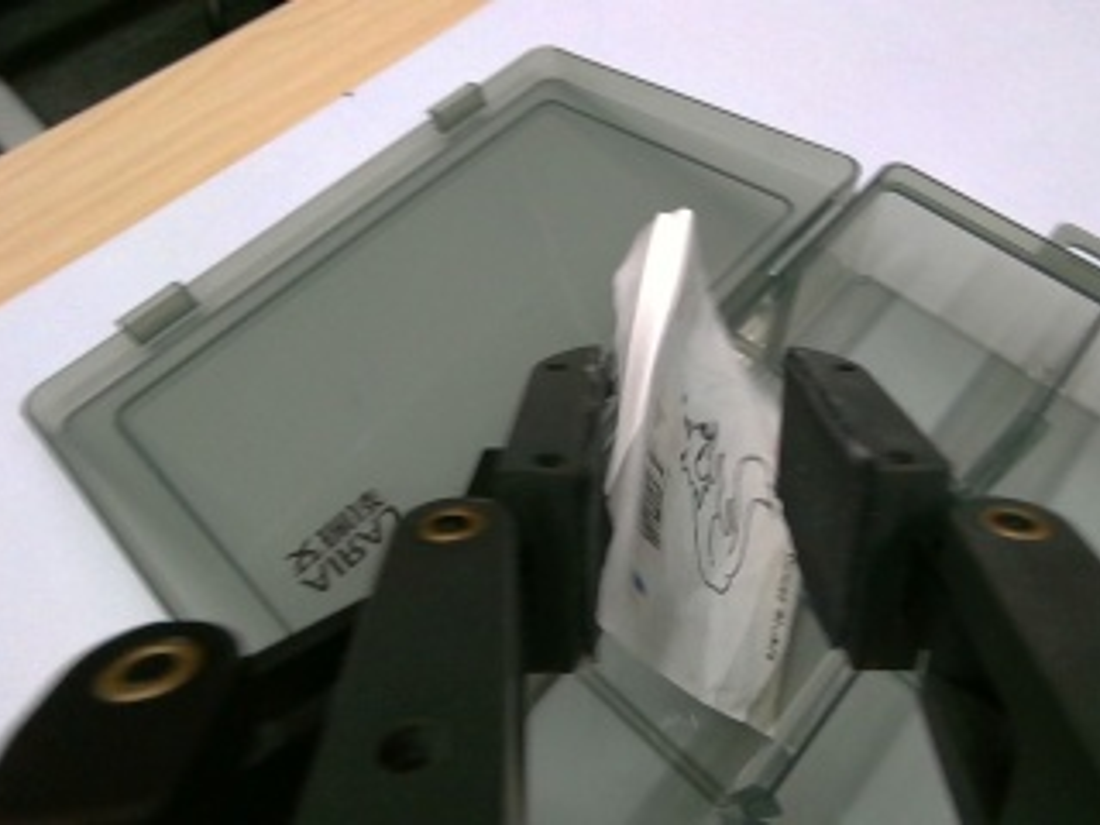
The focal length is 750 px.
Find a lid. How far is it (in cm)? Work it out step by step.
Location: (290, 403)
Opposite edges: (125, 546), (703, 106)
Apparent size = √((703 − 125)² + (546 − 106)²) = 726 px
Actual size ≈ 20.4 cm
Distance = focal length × actual size / apparent size = 750 × 20.4 / 726 = 21.1 cm
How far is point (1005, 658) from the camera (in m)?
0.06
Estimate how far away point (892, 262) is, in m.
0.21
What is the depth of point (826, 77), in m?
0.28
